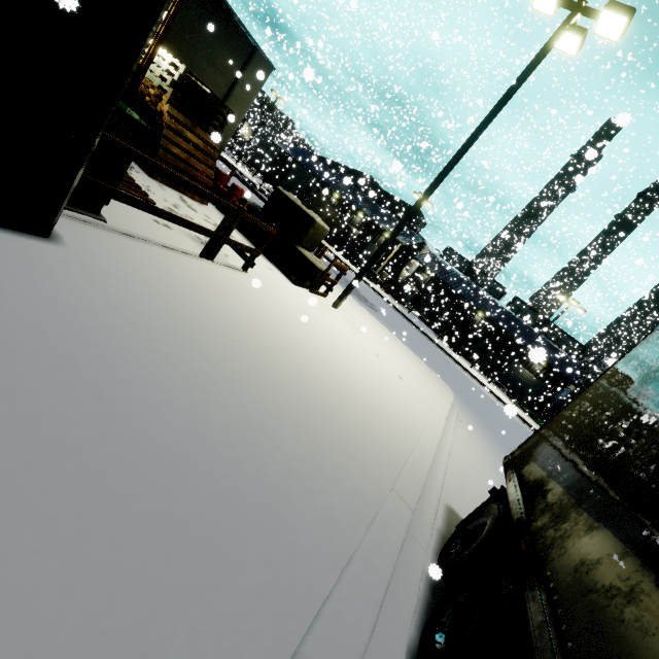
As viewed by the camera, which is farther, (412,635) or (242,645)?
(412,635)

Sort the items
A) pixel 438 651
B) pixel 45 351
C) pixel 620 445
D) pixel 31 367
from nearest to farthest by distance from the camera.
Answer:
pixel 31 367 < pixel 45 351 < pixel 438 651 < pixel 620 445

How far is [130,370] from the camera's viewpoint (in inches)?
106

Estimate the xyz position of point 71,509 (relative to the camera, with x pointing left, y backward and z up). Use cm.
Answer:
(132, -169, -92)

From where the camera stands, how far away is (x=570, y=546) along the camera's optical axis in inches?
88.7

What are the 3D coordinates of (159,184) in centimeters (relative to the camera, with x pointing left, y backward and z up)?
(457, -884, 388)

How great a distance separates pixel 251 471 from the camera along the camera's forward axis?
2.69m

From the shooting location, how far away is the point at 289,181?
32.9 meters

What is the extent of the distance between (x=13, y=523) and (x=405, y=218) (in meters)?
9.85

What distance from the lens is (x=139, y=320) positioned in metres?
3.29

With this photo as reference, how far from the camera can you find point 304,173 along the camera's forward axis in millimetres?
32438

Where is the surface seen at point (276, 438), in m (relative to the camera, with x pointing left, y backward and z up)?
(0.52, -3.25, -1.07)

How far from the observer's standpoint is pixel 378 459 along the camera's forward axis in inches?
170

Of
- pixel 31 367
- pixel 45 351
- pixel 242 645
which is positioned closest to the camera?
pixel 242 645

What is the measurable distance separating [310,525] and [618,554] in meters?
1.98

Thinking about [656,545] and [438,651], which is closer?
[656,545]

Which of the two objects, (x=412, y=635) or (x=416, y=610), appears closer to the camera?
(x=412, y=635)

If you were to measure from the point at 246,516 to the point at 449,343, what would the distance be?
1469 inches

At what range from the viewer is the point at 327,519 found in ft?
9.32

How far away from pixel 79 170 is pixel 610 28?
1189cm

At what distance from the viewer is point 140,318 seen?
3.33 meters

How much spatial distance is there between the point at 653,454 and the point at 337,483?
252 centimetres

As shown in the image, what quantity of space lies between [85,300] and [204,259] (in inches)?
123
